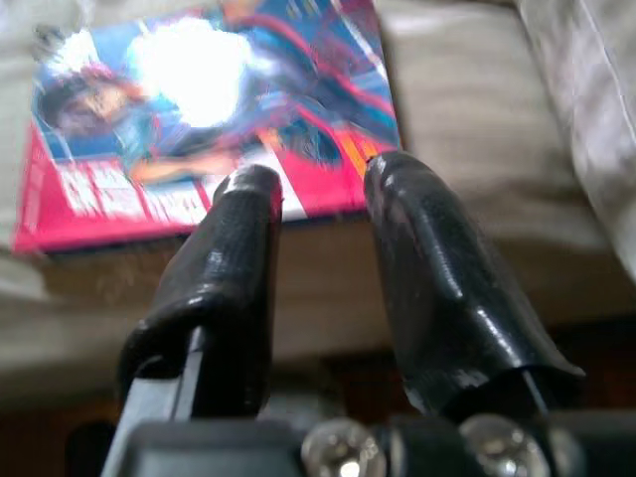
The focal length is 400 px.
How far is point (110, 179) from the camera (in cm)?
21.5
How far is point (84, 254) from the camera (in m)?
0.209
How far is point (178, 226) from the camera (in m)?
0.200
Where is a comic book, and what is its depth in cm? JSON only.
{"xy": [153, 106], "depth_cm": 22.7}
